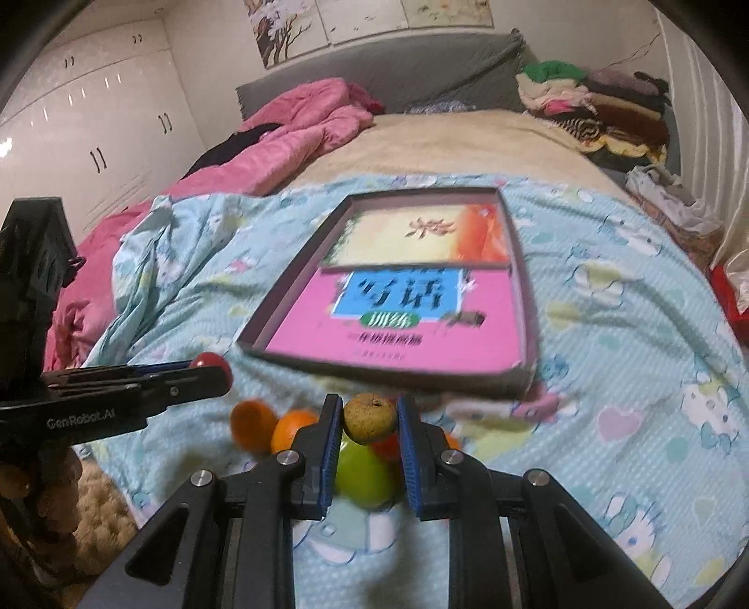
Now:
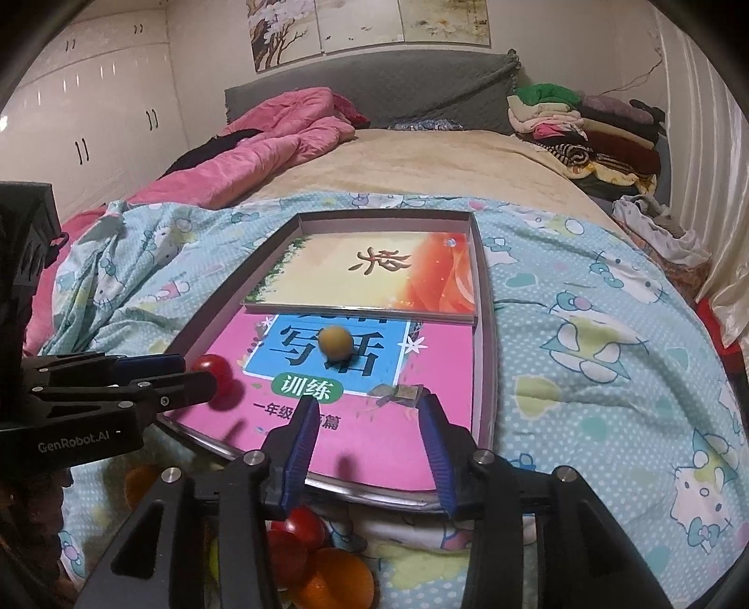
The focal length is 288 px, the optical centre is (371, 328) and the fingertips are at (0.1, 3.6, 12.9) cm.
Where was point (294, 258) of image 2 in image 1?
[355, 230]
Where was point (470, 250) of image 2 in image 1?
[500, 217]
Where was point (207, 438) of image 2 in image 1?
[316, 360]
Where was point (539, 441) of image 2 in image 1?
[567, 347]
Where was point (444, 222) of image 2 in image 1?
[475, 196]
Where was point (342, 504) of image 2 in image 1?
[435, 392]
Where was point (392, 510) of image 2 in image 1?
[473, 392]
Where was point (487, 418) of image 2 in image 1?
[528, 334]
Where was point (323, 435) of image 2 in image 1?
[411, 348]
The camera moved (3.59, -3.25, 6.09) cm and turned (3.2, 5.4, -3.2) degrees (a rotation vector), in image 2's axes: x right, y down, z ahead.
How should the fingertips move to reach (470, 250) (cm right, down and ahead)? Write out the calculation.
In image 1: (500, 217)
Lens distortion: too large to triangulate
Depth by eye ≈ 27.4 cm
Right of the camera ≈ 10.1 cm
Down from the camera ≈ -7.9 cm
Offset = (right, down, depth) − fingertips = (10.1, -7.9, 27.4) − (0.1, 3.6, 12.9) = (10.0, -11.5, 14.5) cm
Between the fingers? no
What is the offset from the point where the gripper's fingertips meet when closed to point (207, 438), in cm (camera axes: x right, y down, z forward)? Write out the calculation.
In image 1: (316, 360)
Lens distortion: too large to triangulate
Depth by eye ≈ 14.1 cm
Right of the camera ≈ -9.7 cm
Down from the camera ≈ 6.5 cm
Offset = (right, down, depth) − fingertips = (-9.7, 6.5, 14.1) − (0.1, 3.6, 12.9) = (-9.8, 2.9, 1.2) cm
Between the fingers? no
